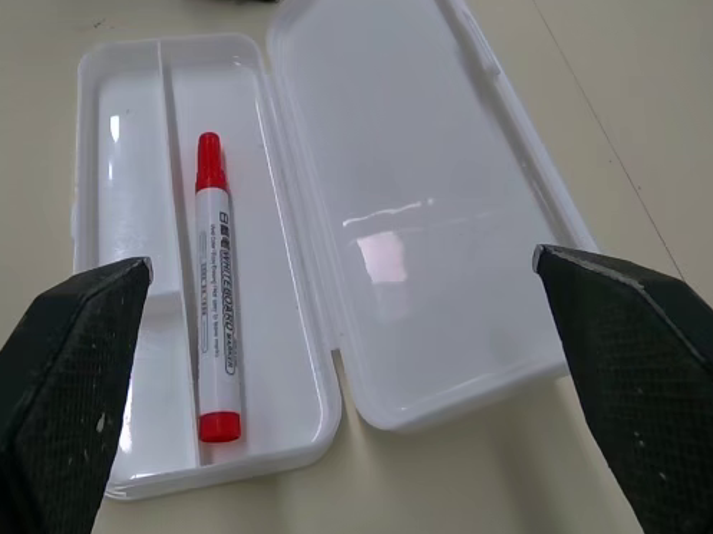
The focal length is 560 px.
Where along the depth axis is the red marker, counting from the camera, in m? Answer in JSON.
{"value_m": 0.222}

0.03 m of clearance, enough for the red marker? Answer in JSON.
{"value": true}

